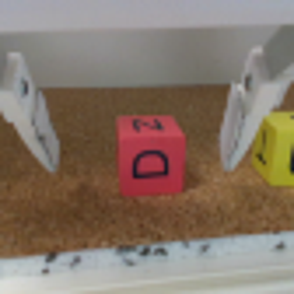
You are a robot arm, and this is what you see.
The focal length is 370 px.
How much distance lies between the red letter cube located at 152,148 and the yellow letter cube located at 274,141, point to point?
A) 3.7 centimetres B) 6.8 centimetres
B

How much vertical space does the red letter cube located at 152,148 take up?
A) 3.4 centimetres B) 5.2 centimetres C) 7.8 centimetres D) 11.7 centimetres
A

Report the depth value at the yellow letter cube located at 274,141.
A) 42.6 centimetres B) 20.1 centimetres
B

